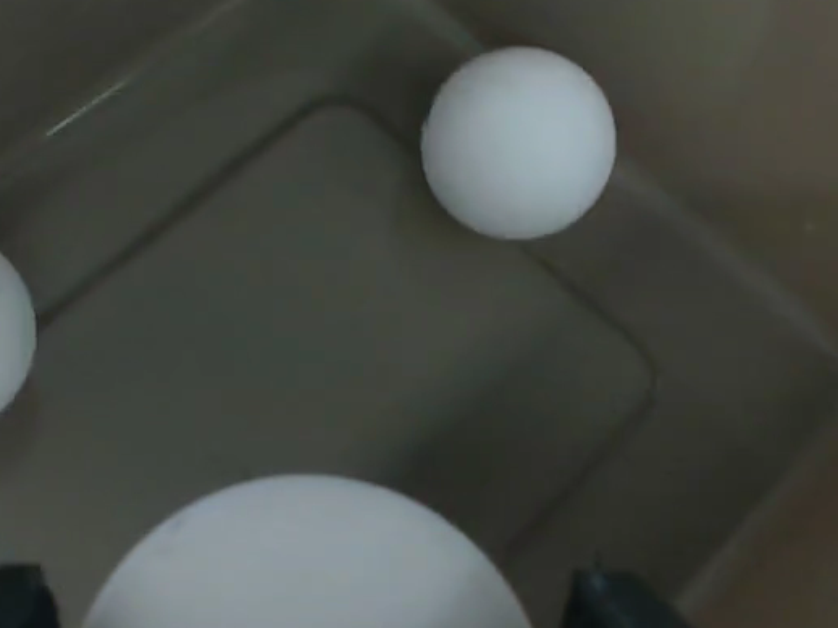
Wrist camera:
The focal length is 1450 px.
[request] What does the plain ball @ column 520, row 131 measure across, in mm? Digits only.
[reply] 41
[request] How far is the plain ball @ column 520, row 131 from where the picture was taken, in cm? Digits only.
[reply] 30.3
